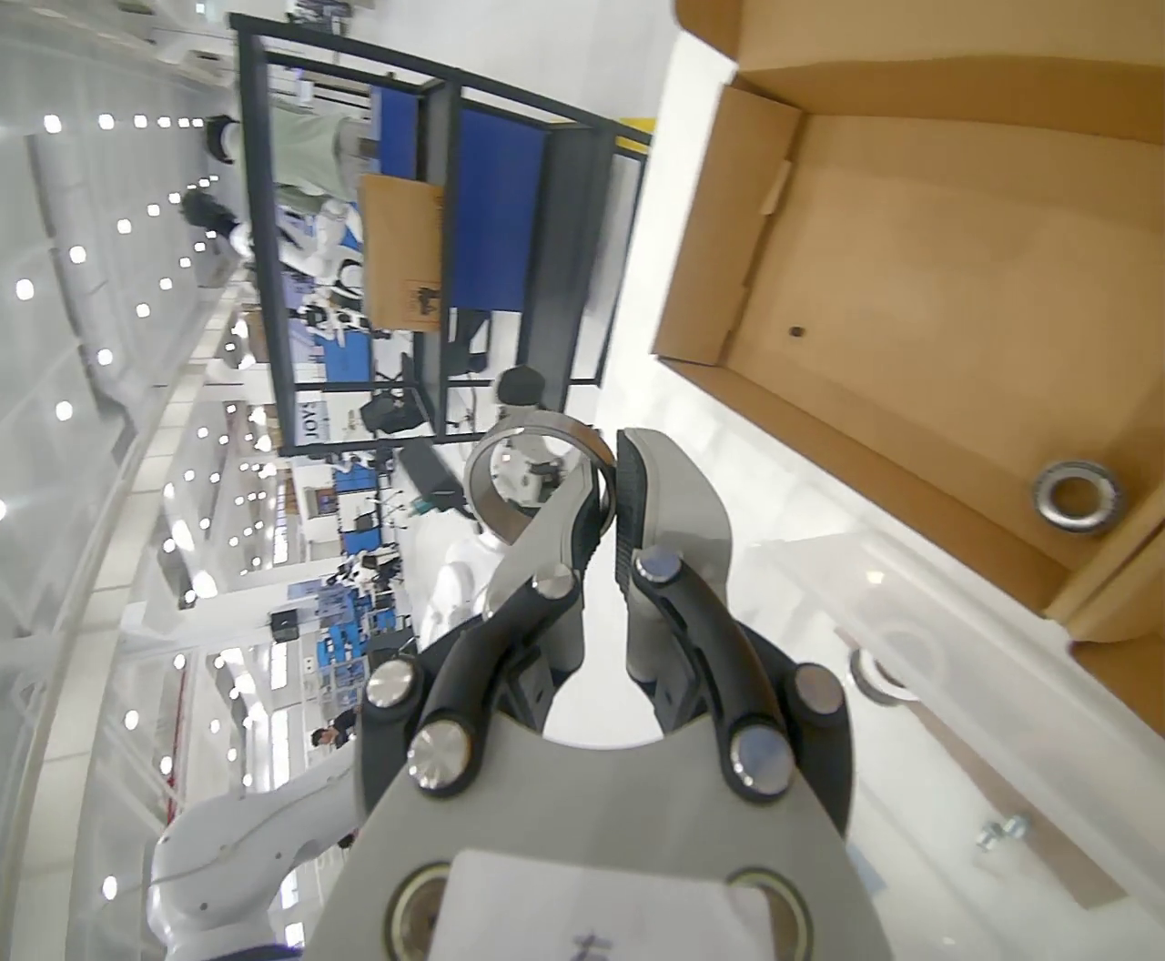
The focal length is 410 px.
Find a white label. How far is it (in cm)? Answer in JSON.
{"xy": [503, 909], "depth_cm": 4.4}
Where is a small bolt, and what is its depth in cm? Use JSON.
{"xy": [657, 565], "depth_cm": 8.3}
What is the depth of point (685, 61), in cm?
40.0
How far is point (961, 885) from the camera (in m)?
0.267
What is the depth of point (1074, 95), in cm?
18.3
